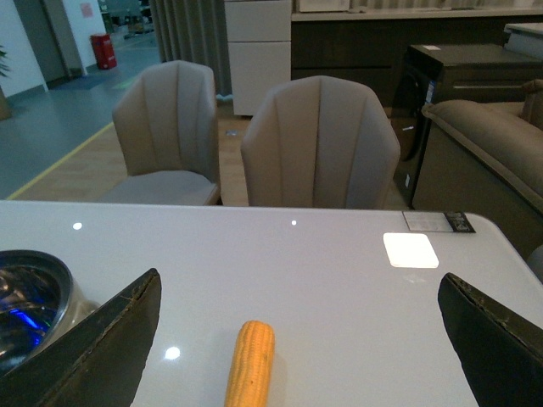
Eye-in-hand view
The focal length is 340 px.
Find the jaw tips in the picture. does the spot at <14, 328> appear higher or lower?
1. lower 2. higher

1

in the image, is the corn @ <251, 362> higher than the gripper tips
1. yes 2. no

2

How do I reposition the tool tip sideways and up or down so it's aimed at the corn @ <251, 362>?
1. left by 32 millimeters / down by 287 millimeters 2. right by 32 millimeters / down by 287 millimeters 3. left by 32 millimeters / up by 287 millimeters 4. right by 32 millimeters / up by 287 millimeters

1

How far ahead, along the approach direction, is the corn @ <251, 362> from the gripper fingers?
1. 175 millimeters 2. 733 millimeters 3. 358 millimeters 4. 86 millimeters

1

